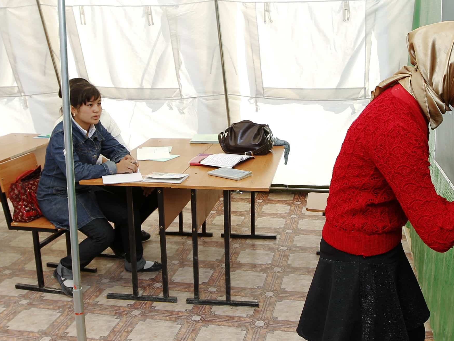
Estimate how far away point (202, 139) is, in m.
3.96
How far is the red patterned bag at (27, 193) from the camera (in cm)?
313.9
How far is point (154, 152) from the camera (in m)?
3.56
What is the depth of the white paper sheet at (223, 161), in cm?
325.0
